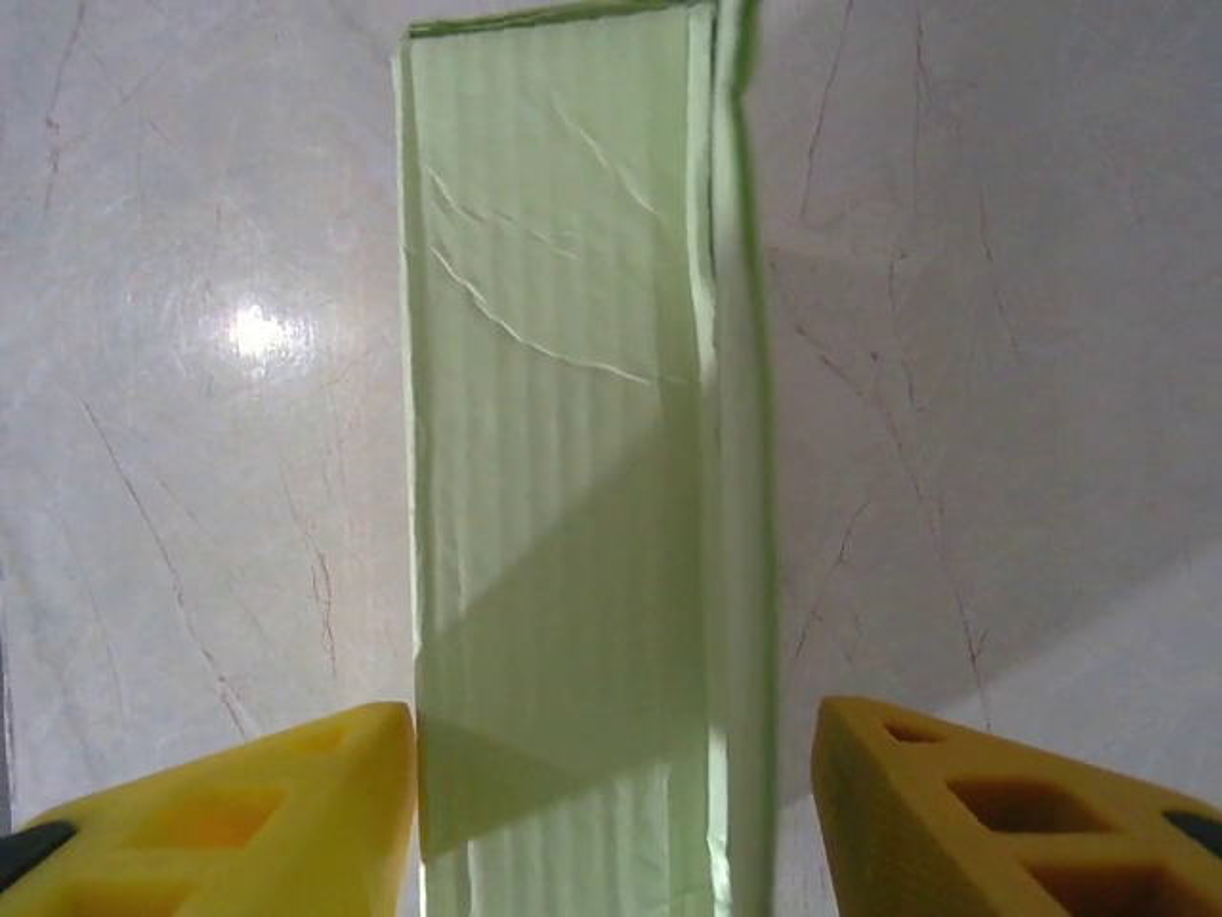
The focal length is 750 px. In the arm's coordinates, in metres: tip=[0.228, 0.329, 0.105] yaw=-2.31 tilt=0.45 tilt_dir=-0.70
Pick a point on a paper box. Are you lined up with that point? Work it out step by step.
Paper box: pixel (573, 478)
Where the gripper would land: (614, 744)
Gap right in the image ≈ -0.005 m
Gap up in the image ≈ 0.033 m
Image right, in the arm's axes = (cos(yaw), sin(yaw)) = (cos(-2.31), sin(-2.31)) = (-0.674, -0.739)
Image up, in the arm's axes = (-sin(yaw), cos(yaw)) = (0.739, -0.674)
Move = gap right × image right + gap up × image up = -0.005 × (-0.674, -0.739) + 0.033 × (0.739, -0.674) = (0.028, -0.019) m
Target = tip + move = (0.228, 0.329) + (0.028, -0.019) = (0.256, 0.310) m
Distance to move = √(0.028² + (-0.019)²) = 0.034 m
Lined up (within 0.02 m)? 0.034 ≥ 0.02, so no
